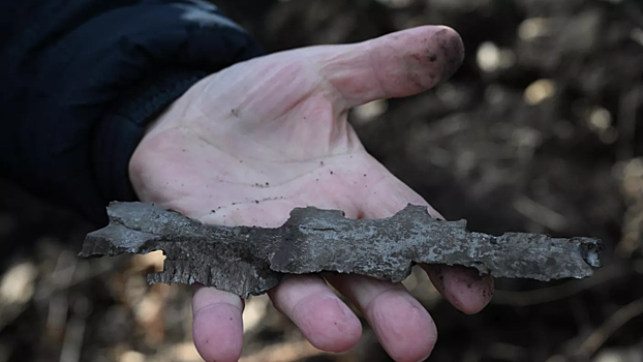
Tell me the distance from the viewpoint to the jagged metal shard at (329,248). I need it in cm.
36.2cm

